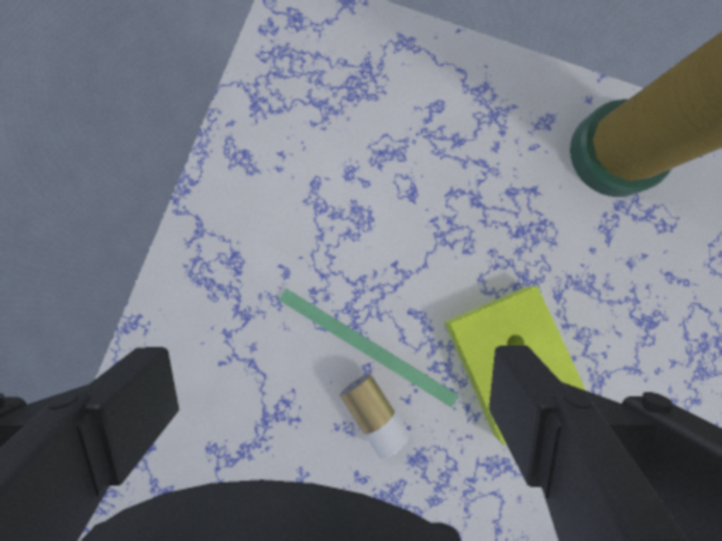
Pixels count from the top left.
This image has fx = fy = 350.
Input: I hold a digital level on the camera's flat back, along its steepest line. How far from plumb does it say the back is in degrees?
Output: 85
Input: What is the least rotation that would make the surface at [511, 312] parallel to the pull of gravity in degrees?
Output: 90
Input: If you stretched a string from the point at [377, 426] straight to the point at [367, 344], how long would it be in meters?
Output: 0.069
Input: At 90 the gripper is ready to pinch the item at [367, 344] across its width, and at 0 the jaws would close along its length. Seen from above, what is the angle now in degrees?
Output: 32
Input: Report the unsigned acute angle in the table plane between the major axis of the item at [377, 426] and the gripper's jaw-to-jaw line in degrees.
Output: 57
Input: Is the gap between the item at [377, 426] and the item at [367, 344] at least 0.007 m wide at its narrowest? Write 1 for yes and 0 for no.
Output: 1
